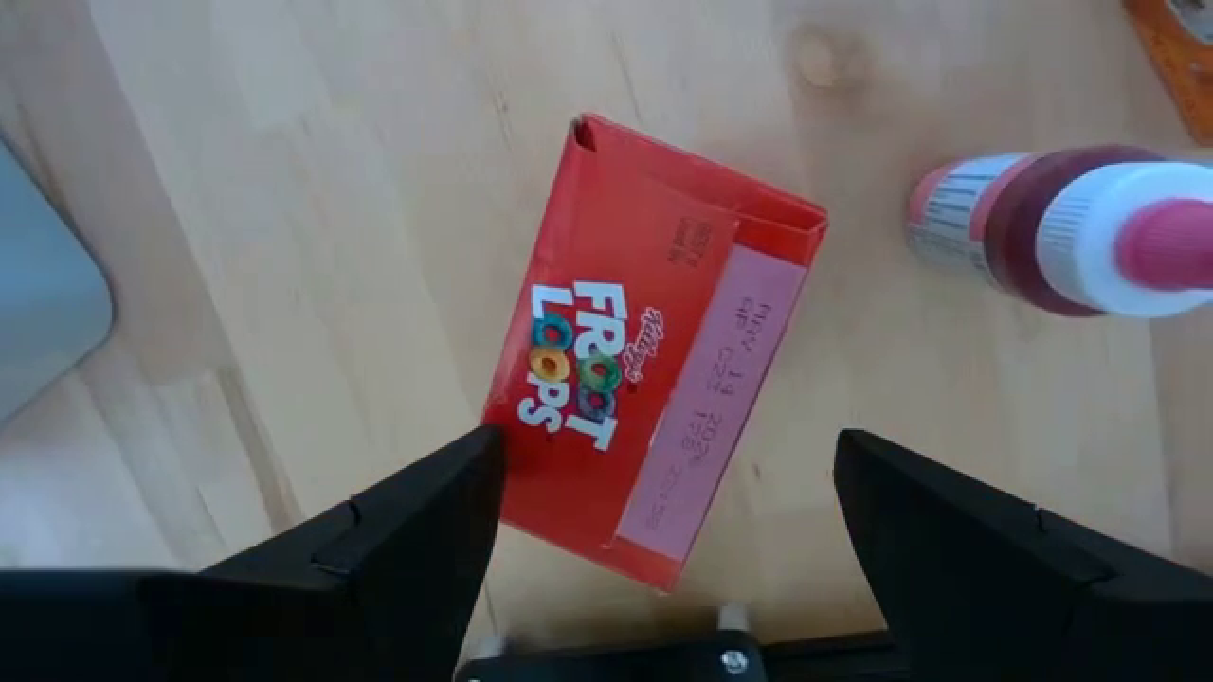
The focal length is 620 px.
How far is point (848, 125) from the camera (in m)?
0.196
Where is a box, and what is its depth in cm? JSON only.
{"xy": [1168, 40], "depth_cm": 16.5}
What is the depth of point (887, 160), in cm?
19.7
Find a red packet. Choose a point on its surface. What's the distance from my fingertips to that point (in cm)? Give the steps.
Where the fingertips would meet: pixel (669, 454), depth ~ 11.0 cm
Red packet: pixel (675, 245), depth ~ 9.4 cm
Ahead = object depth - fingertip depth = 9.4 - 11.0 = -1.6 cm
Right of the fingertips ~ 0.0 cm
Down from the fingertips ~ -3.5 cm
Straight-line distance = sqrt(ahead**2 + right**2 + down**2) = sqrt((-1.6)**2 + 0.0**2 + (-3.5)**2) = 3.8 cm
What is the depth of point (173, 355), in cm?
26.0
